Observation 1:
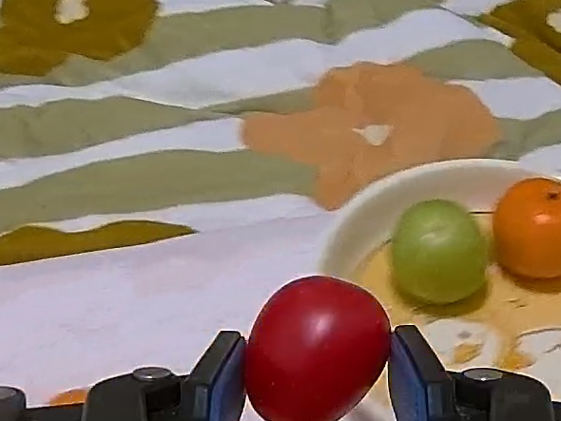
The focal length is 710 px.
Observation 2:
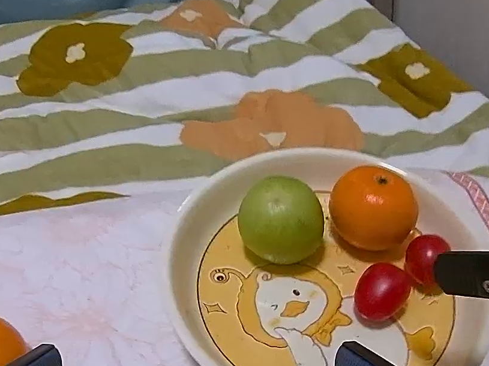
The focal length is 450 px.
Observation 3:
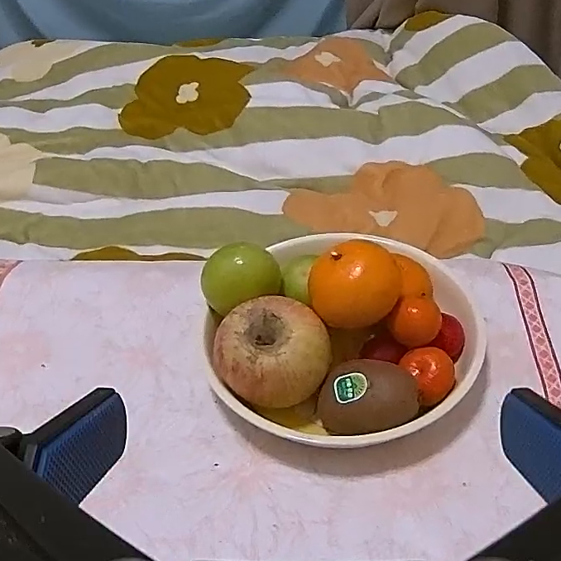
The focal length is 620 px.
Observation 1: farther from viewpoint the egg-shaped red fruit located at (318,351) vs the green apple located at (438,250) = the green apple
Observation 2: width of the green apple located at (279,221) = 5.2 cm
